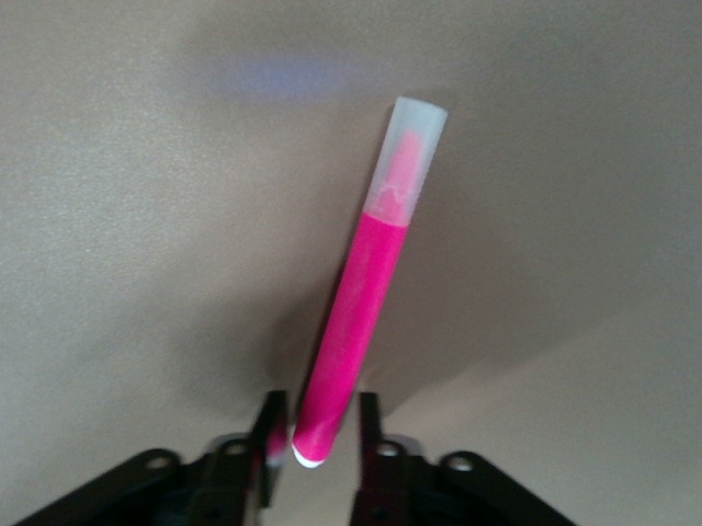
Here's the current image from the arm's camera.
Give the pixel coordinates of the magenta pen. (361, 292)
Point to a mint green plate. not in frame
